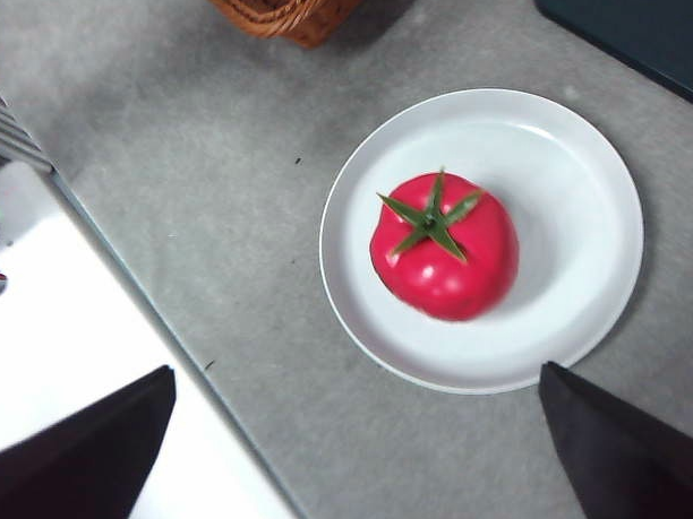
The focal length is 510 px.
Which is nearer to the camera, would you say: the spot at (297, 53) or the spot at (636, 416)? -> Going with the spot at (636, 416).
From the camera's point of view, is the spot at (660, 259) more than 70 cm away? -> No.
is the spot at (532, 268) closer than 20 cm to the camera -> No.
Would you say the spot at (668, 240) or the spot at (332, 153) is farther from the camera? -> the spot at (332, 153)
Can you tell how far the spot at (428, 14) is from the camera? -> Roughly 37 cm.
